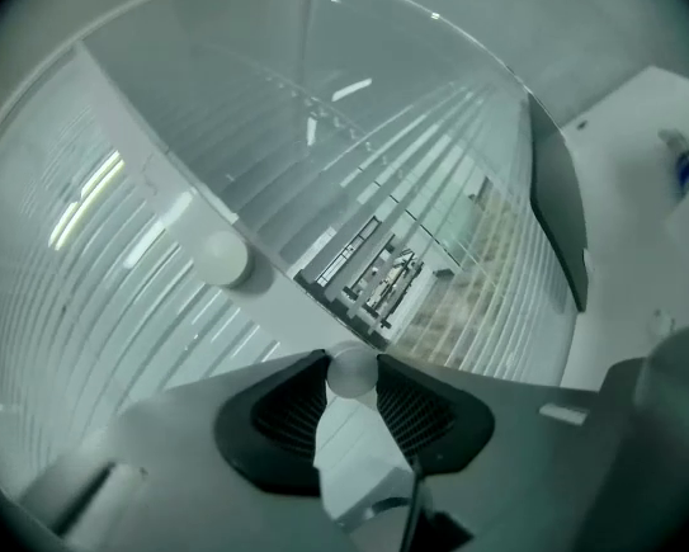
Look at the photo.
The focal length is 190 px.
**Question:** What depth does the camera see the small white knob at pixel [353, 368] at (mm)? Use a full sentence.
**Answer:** From the lens, the small white knob at pixel [353, 368] is about 107 mm away.

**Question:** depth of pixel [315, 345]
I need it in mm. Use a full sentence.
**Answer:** Relative to the camera, pixel [315, 345] sits at a depth of 117 mm.

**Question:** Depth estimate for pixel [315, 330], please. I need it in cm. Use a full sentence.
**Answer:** The distance from the camera to pixel [315, 330] is 11.8 cm.

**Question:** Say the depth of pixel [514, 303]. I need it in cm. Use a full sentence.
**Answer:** Pixel [514, 303] has a depth from the camera of 18.7 cm.

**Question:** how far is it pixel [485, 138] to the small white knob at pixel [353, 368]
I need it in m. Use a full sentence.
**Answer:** The direct distance between pixel [485, 138] and the small white knob at pixel [353, 368] works out to 0.376 m.

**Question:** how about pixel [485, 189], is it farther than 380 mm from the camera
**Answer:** Nope.

